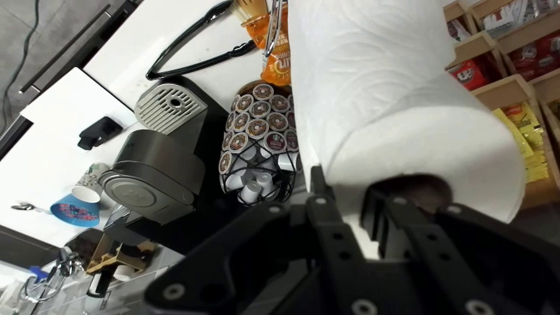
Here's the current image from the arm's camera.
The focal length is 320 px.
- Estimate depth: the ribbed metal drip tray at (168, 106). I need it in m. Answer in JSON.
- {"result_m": 0.83}
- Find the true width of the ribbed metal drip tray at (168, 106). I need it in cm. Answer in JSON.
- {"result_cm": 12}
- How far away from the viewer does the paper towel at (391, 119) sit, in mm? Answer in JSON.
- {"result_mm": 130}
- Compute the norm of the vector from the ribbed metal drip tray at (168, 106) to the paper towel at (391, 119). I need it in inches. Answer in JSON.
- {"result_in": 31}
